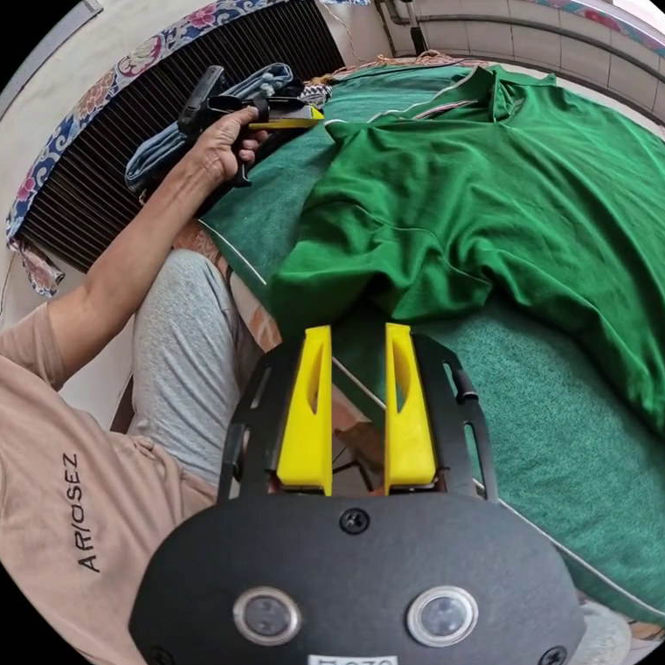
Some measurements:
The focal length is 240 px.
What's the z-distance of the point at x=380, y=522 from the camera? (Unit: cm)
4.3 cm.
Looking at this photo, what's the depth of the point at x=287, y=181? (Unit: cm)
48.0 cm.
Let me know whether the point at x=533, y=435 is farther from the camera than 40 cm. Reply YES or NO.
NO.
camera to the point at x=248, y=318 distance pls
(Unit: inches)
16.0 in.
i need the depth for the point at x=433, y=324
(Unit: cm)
24.0 cm.
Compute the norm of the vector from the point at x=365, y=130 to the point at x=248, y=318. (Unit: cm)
42.3 cm.
